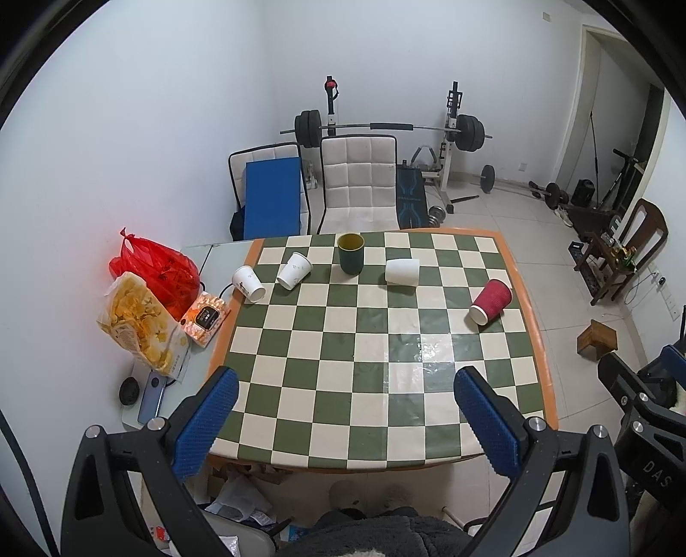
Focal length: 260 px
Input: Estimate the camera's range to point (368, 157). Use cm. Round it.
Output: About 125 cm
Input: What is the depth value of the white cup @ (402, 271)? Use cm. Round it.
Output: About 68 cm
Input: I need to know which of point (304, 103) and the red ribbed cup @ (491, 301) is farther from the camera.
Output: Point (304, 103)
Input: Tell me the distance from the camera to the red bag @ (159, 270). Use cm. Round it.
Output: About 61 cm
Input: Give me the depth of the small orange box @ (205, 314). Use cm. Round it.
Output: About 64 cm
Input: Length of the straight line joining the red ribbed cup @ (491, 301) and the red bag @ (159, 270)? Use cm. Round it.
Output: About 90 cm
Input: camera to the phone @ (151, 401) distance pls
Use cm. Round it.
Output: About 53 cm
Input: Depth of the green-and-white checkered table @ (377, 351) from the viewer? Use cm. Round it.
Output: About 61 cm
